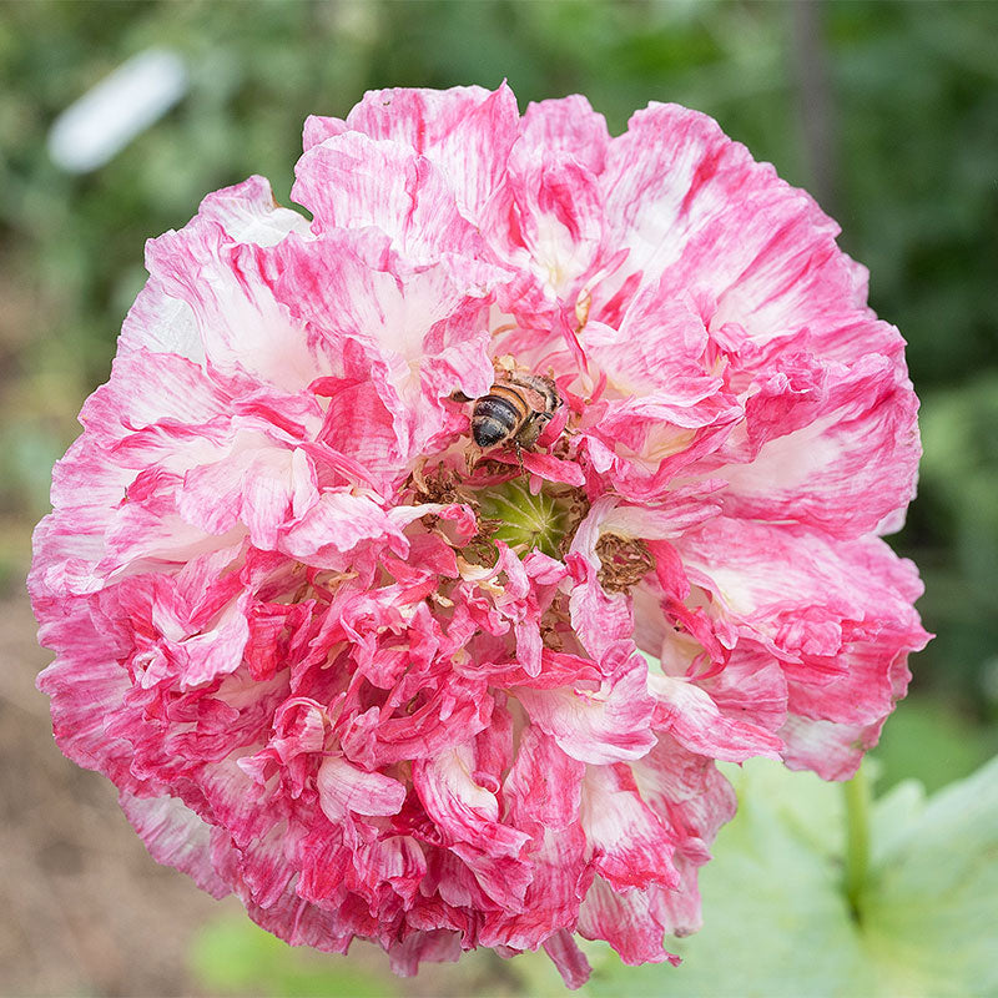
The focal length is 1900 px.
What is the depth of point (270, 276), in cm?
21.2
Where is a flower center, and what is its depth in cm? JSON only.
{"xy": [530, 517], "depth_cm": 22.3}
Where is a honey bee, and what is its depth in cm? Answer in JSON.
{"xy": [514, 411], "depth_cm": 20.9}
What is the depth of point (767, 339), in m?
0.221
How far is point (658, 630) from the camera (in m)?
0.228
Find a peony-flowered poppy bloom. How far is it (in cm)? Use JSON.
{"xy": [498, 560], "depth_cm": 21.3}
